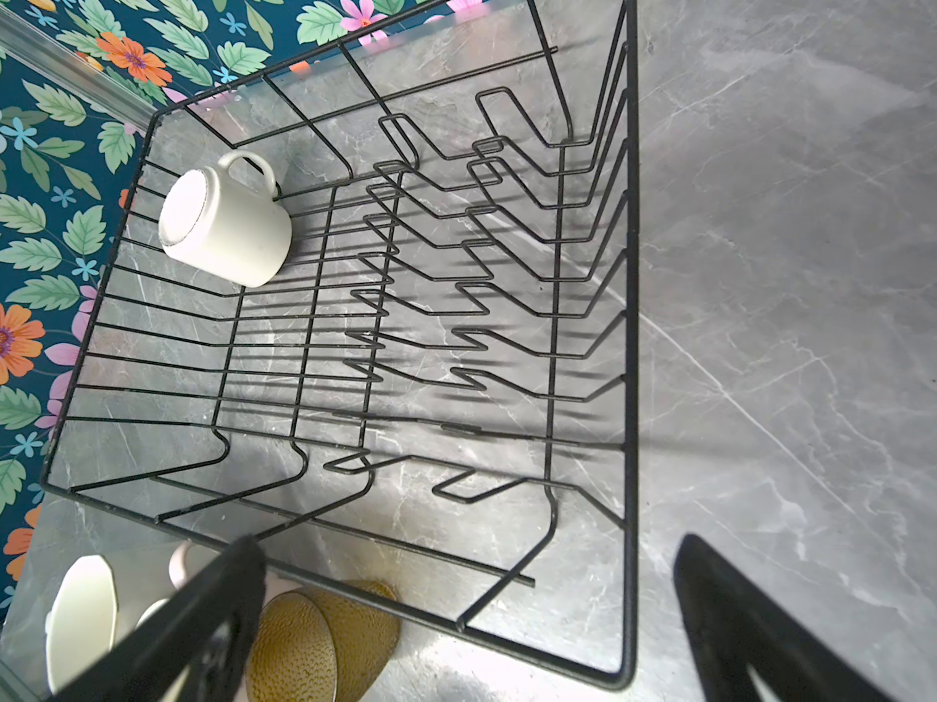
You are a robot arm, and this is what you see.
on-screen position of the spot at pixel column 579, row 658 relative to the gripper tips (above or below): Below.
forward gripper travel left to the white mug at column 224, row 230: 28.9 centimetres.
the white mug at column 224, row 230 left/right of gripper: Left.
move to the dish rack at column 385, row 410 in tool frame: Left 6.1 centimetres, down 12.7 centimetres, forward 21.5 centimetres.
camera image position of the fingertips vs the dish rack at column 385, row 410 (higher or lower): Lower.
